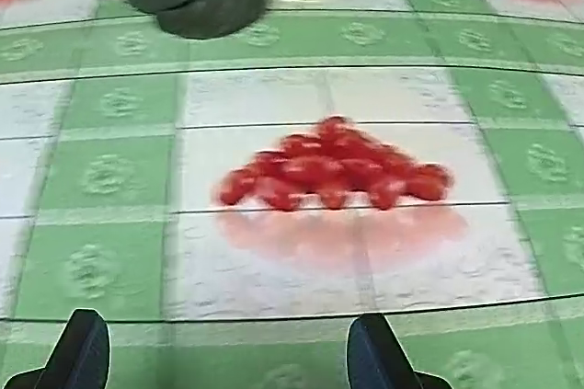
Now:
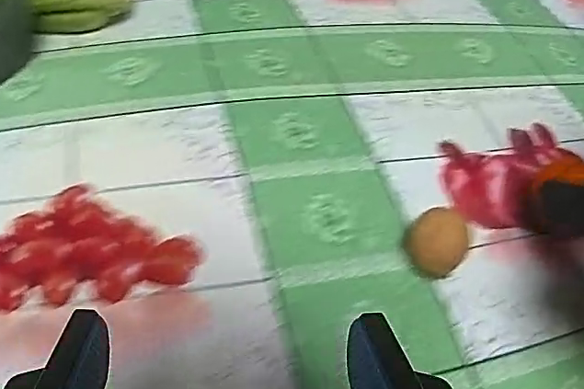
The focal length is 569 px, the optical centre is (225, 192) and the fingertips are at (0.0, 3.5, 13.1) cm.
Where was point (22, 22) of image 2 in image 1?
out of view
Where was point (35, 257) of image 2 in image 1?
[308, 169]
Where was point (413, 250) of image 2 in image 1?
out of view
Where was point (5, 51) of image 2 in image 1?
[242, 3]
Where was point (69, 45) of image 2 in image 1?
[295, 7]
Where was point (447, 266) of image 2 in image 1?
out of view
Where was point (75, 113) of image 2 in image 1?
[319, 61]
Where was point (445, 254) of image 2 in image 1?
out of view
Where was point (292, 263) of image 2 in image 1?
[523, 193]
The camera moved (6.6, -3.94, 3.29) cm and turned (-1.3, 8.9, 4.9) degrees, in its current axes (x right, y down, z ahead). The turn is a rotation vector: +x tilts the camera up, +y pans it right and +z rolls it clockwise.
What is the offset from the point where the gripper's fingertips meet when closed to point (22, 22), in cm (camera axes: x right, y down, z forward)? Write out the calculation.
Same point in image 1: out of view, so can't triangulate
Depth ≈ 26.7 cm
Right of the camera ≈ -10.3 cm
Down from the camera ≈ -8.6 cm
Offset = (right, down, depth) - fingertips = (-10.3, -8.6, 26.7) - (0.0, 3.5, 13.1) = (-10.3, -12.1, 13.6) cm
Would the fingertips close on that exact spot? no
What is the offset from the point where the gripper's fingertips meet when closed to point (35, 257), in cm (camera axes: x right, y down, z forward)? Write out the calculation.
Same point in image 1: (308, 169)
Lens distortion: small
With the camera's turn undone = (308, 169) rotated by (1.3, -8.9, -4.9) degrees = (216, 153)
Parallax in x = 216 - 35 = 181 px
Pixels from centre = 216 - 225 = -9 px
Depth = (focal length * move right - pixels from centre * move ahead) / parallax = (569 * 6.6 - (-9) * 3.29) / 181 = (3755.4 - (-29.61)) / 181 = 3785.01 / 181 = 20.9 cm
Right of the camera ≈ -7.3 cm
Down from the camera ≈ 2.5 cm
Offset = (right, down, depth) - fingertips = (-7.3, 2.5, 20.9) - (0.0, 3.5, 13.1) = (-7.3, -1.0, 7.8) cm
Would the fingertips close on that exact spot? no
